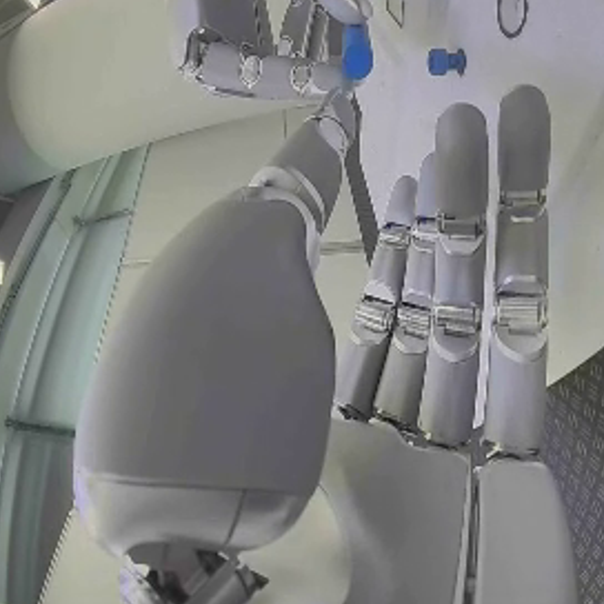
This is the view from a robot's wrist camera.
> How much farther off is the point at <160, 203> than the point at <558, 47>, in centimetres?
144cm
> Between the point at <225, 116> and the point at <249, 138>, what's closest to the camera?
The point at <225, 116>
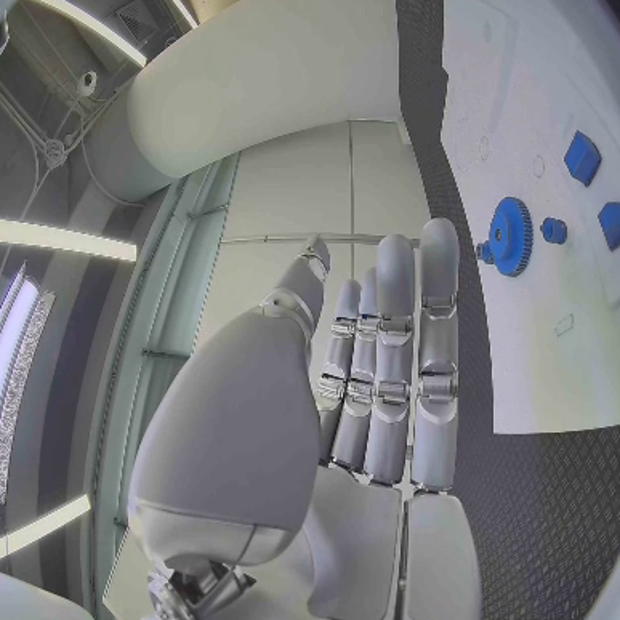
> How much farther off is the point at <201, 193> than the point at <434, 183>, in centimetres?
191cm
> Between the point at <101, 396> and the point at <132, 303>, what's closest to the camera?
The point at <101, 396>
